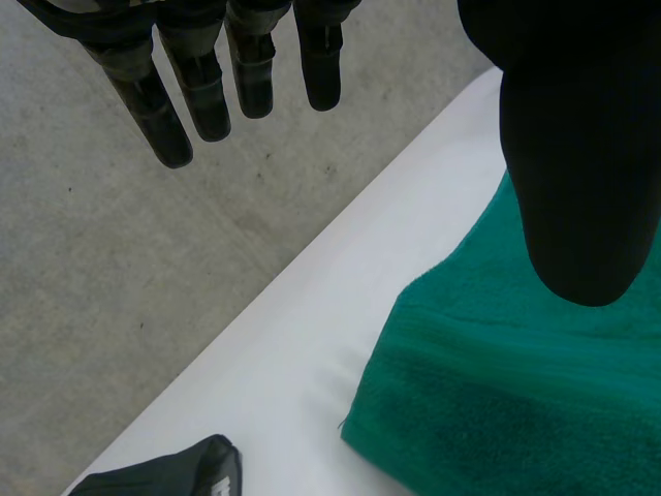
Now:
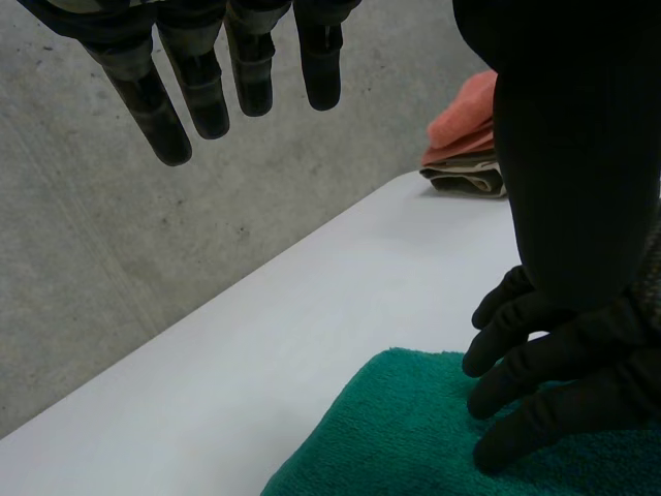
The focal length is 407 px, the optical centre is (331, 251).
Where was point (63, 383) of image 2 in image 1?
[213, 326]
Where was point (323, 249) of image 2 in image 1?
[408, 168]
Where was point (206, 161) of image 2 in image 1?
[282, 112]
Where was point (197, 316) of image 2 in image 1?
[306, 254]
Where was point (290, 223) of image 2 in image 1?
[372, 153]
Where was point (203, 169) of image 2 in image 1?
[281, 120]
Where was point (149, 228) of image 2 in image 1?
[248, 185]
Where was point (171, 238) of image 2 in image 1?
[268, 189]
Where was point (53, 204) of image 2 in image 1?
[168, 180]
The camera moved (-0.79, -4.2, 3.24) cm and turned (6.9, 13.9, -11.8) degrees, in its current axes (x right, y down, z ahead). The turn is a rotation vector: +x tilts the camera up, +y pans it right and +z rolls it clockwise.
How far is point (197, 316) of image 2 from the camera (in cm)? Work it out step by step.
Same point in image 1: (306, 254)
Lens distortion: small
Without the rotation = (306, 254) rotated by (-6.9, -13.9, 11.8) degrees = (198, 288)
Disparity in y = 288 − 316 = -28 px
Pixels from centre = 288 − 251 = 37 px
Depth = (focal length × move down − pixels from centre × move ahead) / disparity = (407 × (-4.2) − 37 × 3.24) / (-28) = (-1709.4 − 119.88) / (-28) = -1829.28 / (-28) = 65.3 cm
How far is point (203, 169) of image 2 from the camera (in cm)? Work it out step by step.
Same point in image 1: (281, 120)
Lens distortion: small
Without the rotation = (281, 120) rotated by (-6.9, -13.9, 11.8) degrees = (204, 149)
Disparity in y = 149 − 169 = -20 px
Pixels from centre = 149 − 251 = -102 px
Depth = (focal length × move down − pixels from centre × move ahead) / disparity = (407 × (-4.2) − (-102) × 3.24) / (-20) = (-1709.4 − (-330.48)) / (-20) = -1378.92 / (-20) = 68.9 cm
